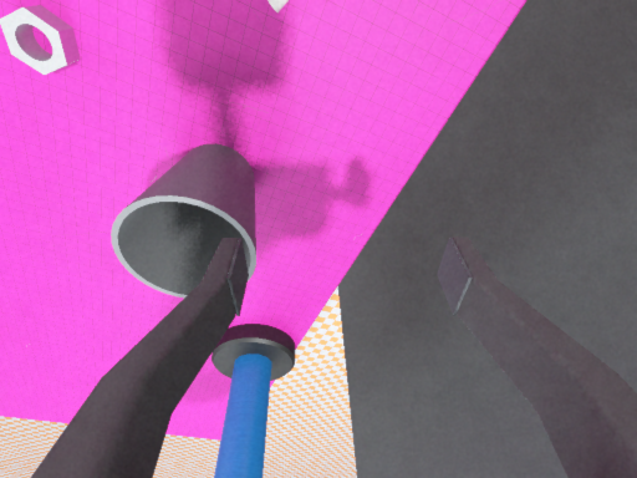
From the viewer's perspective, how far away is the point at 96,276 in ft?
0.936

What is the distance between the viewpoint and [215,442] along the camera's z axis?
2376 millimetres

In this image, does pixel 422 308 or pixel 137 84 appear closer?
pixel 137 84

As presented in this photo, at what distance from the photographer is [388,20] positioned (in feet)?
0.559

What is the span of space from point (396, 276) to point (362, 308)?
5.62 inches

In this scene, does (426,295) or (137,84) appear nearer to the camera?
(137,84)

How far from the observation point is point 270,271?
288 millimetres

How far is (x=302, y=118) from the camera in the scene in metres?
0.202

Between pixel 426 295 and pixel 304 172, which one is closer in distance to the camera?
pixel 304 172

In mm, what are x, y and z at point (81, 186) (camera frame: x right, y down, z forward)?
(-167, -37, 227)

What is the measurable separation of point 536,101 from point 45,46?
52.9cm

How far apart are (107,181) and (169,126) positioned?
0.066 meters

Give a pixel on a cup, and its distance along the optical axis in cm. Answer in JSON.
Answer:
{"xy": [185, 230], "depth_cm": 21.1}

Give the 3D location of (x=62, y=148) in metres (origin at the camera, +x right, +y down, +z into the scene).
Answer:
(-0.166, -0.059, 0.210)

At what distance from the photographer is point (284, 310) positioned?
12.75 inches

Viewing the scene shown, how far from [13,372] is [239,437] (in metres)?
0.315

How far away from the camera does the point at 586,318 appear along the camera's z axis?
31.2 cm

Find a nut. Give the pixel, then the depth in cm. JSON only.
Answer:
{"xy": [29, 44], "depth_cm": 16.7}

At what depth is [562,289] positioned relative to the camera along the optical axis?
340mm
